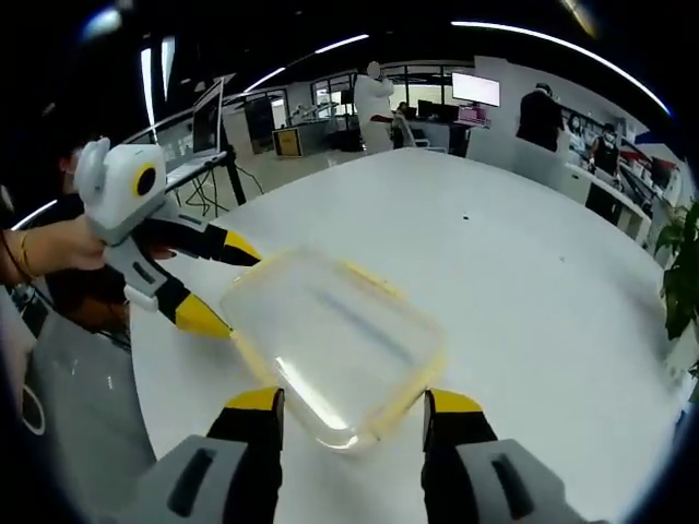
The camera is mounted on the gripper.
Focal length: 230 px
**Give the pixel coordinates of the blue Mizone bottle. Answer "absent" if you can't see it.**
absent

**For my depth test, please say which of the surface at (348,157) and the surface at (203,167) is the farther object.**
The surface at (348,157).

**For this image, determine the depth of the surface at (232,112).**
Approx. 155.0 in.

